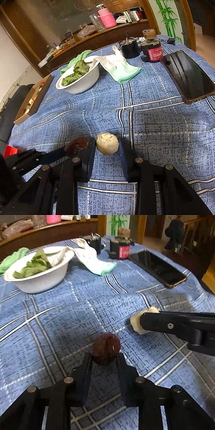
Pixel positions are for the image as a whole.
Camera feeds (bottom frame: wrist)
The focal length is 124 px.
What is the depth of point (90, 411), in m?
0.10
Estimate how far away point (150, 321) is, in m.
0.11
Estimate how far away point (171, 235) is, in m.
1.90
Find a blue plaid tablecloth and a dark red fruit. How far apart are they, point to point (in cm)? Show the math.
Blue plaid tablecloth: pixel (56, 317), depth ~ 15.1 cm
Dark red fruit: pixel (106, 348), depth ~ 11.9 cm
Difference in the image plane ~ 7.2 cm
Depth difference = 15.1 - 11.9 = 3.2 cm
Total distance = sqrt(difference in the image plane**2 + depth difference**2) = sqrt(7.2**2 + 3.2**2) = 7.9 cm
